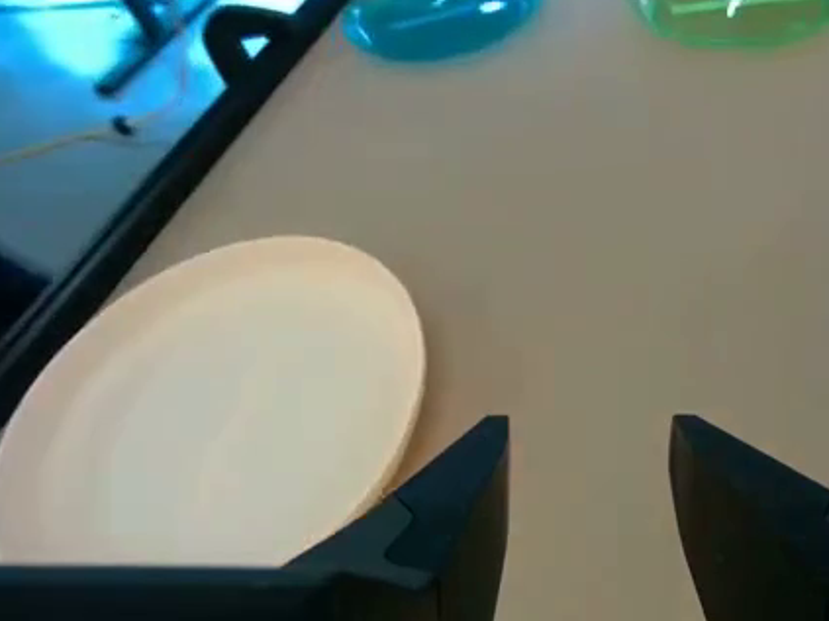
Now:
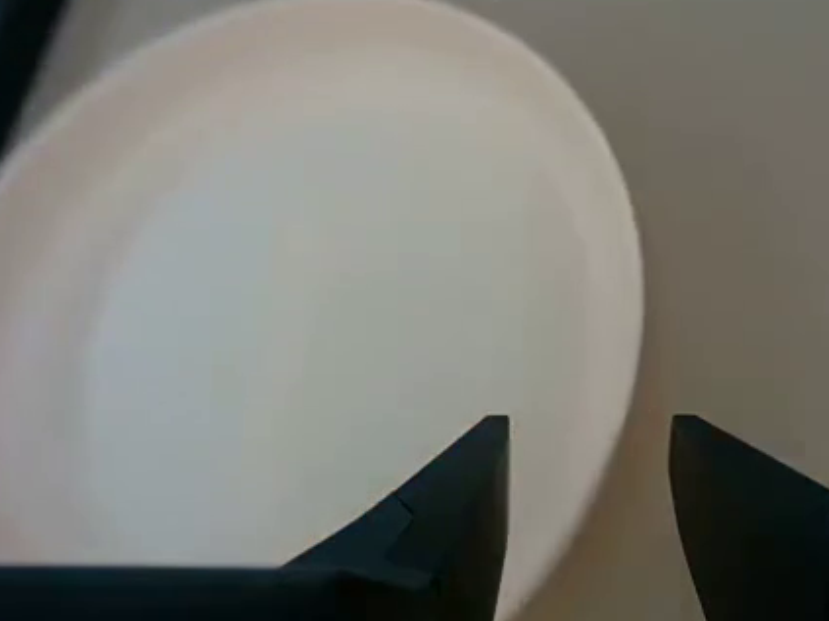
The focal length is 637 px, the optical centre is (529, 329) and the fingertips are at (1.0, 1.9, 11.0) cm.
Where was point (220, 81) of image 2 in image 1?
[211, 288]
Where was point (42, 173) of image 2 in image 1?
[93, 339]
